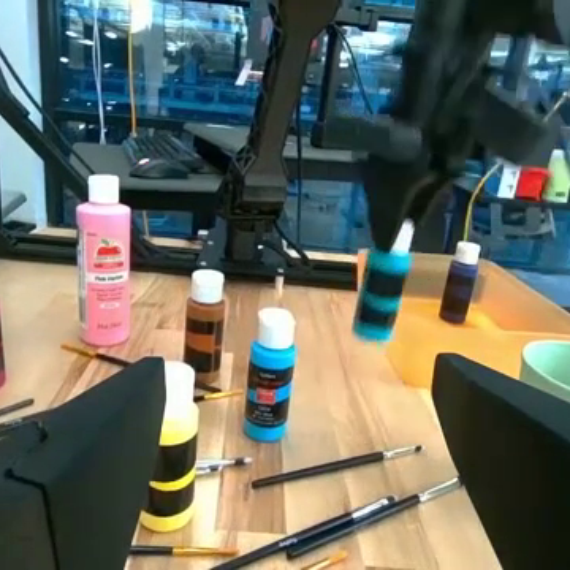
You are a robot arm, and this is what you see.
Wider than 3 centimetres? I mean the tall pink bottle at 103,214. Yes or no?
yes

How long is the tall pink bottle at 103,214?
about 16.5 centimetres

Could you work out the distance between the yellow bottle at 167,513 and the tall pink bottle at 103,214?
about 27.3 centimetres

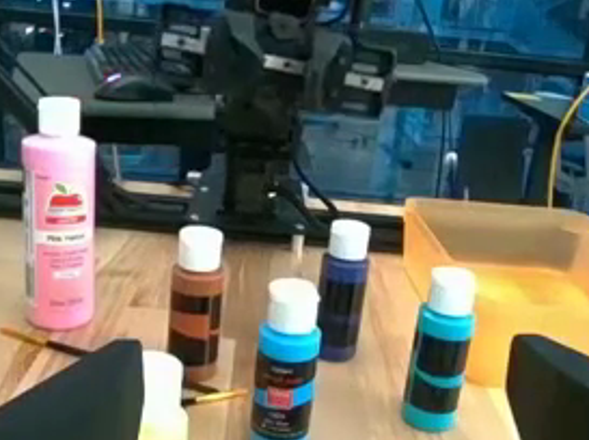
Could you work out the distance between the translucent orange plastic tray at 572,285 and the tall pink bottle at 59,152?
about 50.1 centimetres

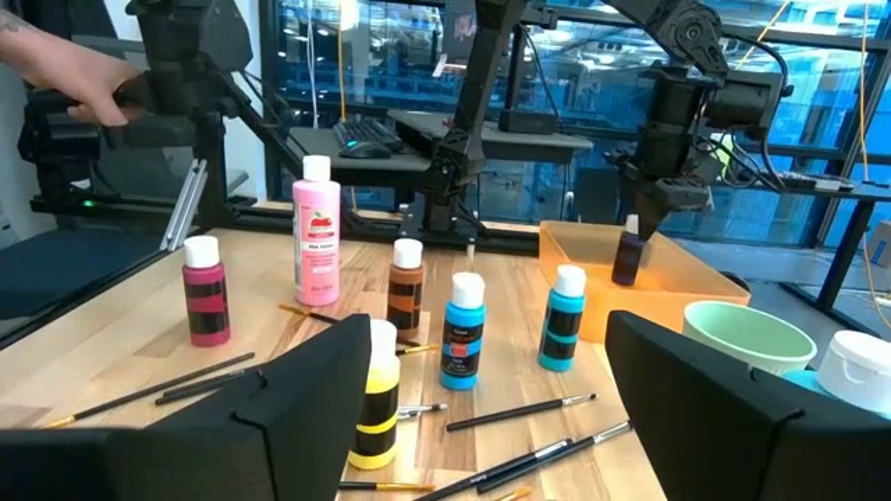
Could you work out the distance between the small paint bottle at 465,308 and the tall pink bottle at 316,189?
about 21.3 centimetres

